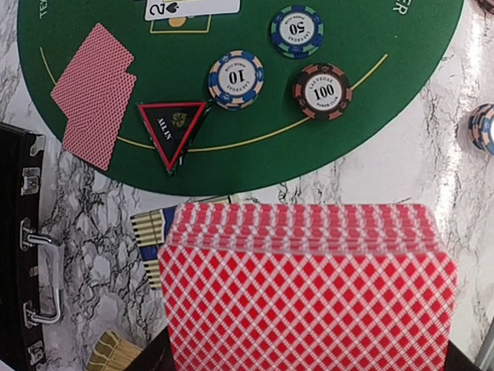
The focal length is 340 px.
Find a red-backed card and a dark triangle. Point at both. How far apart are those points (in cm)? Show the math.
Red-backed card: pixel (101, 58), depth ≈ 26.8 cm
Dark triangle: pixel (173, 124), depth ≈ 25.2 cm
Offset in the image plane ≈ 10.4 cm
Depth offset = 26.8 − 25.2 = 1.6 cm
Total distance = √(offset in the image plane² + depth offset²) = √(10.4² + 1.6²) = 10.5 cm
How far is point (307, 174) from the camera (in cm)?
25.7
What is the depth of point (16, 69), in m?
0.281
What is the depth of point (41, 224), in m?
0.279
